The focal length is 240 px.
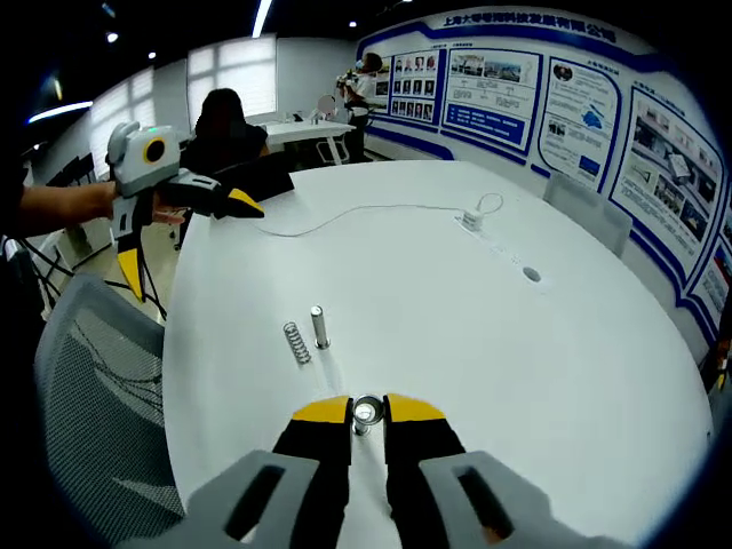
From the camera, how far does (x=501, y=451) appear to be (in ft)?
0.553

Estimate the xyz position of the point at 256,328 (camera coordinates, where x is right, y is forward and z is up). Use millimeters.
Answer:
(-138, 267, -55)

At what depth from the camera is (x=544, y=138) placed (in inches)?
52.60

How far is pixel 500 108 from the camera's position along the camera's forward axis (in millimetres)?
1557

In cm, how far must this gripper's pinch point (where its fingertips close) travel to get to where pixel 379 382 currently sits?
11.1

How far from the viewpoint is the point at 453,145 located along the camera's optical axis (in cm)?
230.6

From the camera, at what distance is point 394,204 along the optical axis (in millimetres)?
538

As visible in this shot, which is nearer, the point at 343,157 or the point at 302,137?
the point at 302,137

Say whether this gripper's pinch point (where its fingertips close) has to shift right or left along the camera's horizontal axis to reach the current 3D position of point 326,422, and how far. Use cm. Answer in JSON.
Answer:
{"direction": "left", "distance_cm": 2.0}

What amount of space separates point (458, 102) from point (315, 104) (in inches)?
110.95

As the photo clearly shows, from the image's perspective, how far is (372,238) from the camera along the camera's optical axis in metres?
0.422

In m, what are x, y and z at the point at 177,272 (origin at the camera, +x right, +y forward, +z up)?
(-0.345, 0.332, 0.019)

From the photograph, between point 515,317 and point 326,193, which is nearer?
point 515,317

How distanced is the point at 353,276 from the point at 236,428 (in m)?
0.250

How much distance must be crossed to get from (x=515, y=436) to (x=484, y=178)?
908 millimetres

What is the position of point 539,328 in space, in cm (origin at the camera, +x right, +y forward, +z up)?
(24.6, 28.4, -6.6)

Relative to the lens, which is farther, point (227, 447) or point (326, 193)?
point (326, 193)

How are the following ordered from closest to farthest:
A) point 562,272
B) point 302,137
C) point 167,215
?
point 167,215 < point 562,272 < point 302,137

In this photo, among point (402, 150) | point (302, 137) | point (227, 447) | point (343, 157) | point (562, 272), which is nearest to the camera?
point (227, 447)

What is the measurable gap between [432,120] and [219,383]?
316.0cm

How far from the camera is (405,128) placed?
2.886 m

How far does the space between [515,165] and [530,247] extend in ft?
6.267

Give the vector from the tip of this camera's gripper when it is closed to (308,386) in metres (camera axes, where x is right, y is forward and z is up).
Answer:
(-0.066, 0.095, -0.041)

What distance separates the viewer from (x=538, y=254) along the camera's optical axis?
432mm

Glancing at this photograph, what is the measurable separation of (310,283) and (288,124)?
2899 millimetres

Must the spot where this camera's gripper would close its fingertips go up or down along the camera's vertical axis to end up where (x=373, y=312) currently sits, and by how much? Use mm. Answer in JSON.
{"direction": "up", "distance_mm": 25}

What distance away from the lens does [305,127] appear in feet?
6.177
